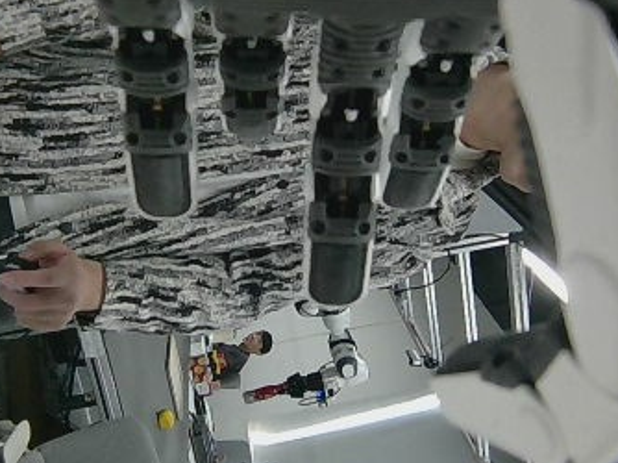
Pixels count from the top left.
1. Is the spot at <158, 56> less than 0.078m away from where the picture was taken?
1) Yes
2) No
2) No
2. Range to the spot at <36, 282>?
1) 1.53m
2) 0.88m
2) 0.88m
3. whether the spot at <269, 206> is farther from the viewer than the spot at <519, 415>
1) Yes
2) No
1) Yes
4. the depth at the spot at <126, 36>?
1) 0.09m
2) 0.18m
2) 0.18m
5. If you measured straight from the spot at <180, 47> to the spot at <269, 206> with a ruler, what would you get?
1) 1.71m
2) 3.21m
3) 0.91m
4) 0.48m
3) 0.91m
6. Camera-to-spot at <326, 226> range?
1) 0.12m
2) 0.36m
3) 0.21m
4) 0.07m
3) 0.21m
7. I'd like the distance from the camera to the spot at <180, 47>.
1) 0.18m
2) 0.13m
1) 0.18m
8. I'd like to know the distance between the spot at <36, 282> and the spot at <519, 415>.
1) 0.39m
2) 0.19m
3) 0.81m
3) 0.81m
